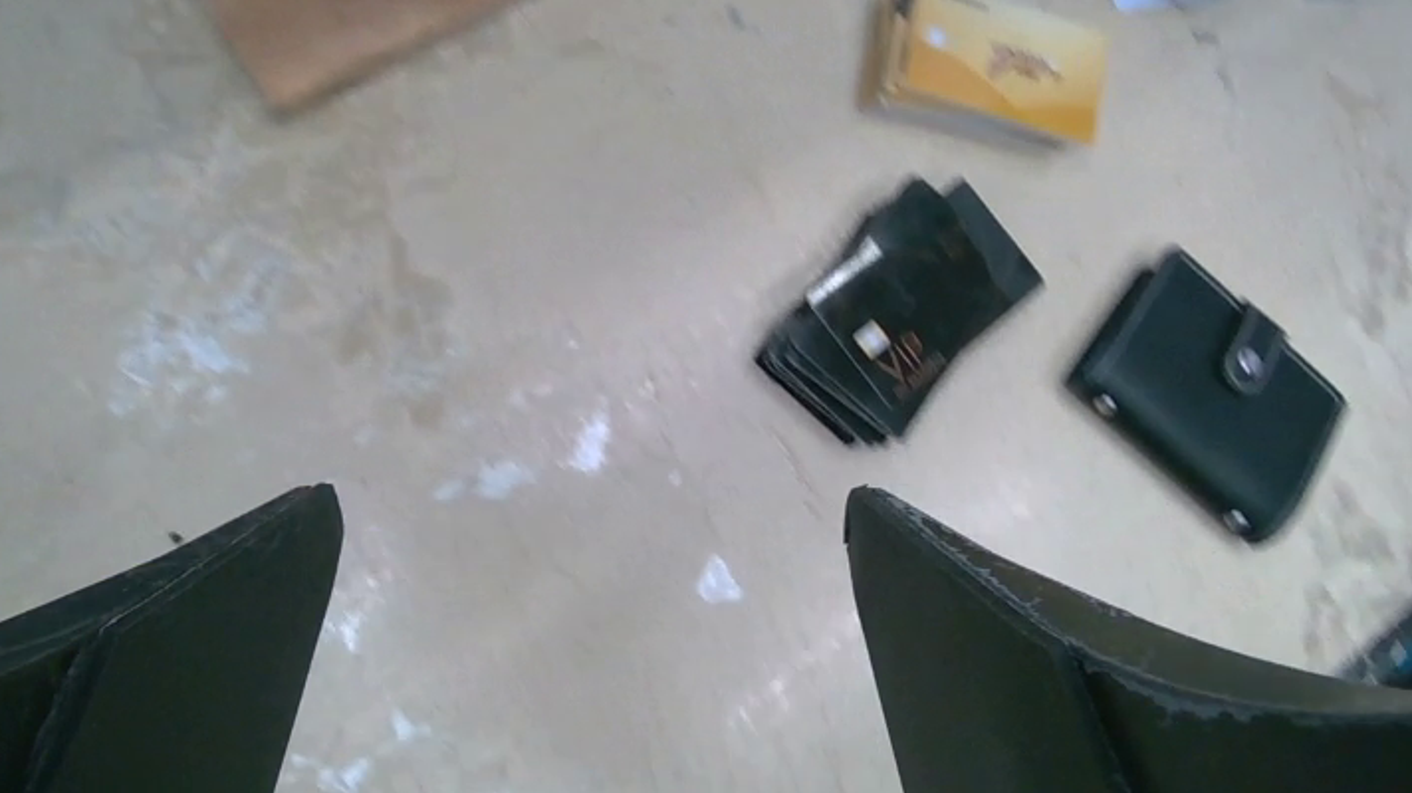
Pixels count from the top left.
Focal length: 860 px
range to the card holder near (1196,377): 34.9 cm
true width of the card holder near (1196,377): 10.8 cm
